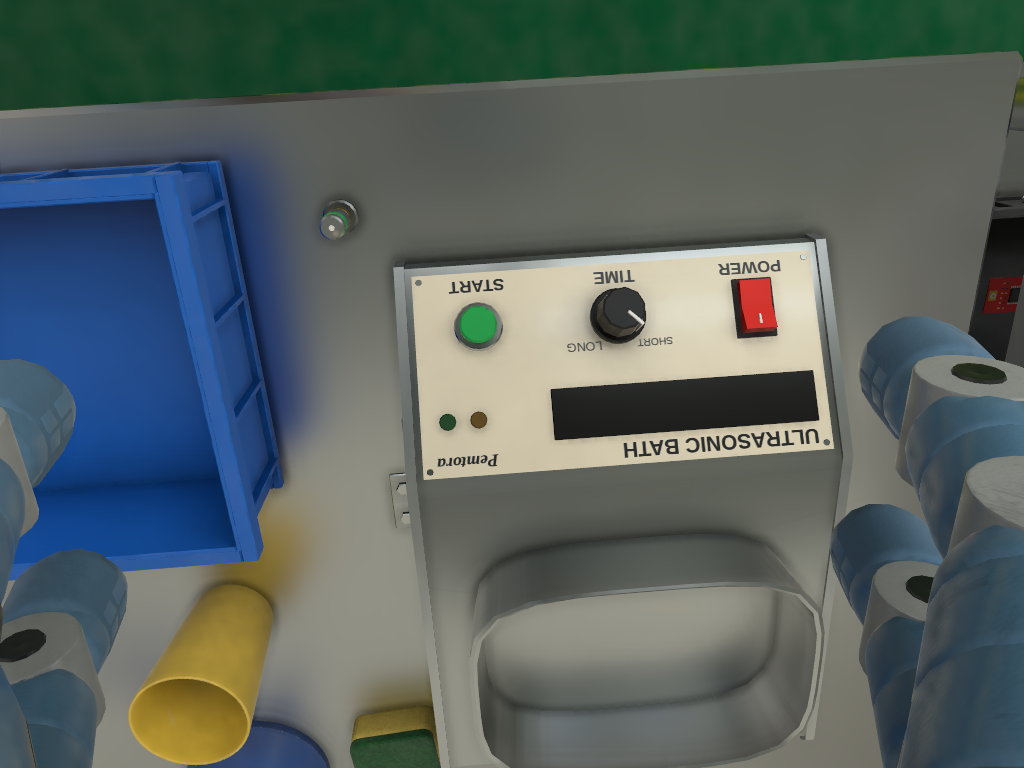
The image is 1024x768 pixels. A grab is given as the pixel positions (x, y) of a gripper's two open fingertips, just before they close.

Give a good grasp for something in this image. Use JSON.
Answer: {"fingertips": [[322, 242], [358, 194]]}

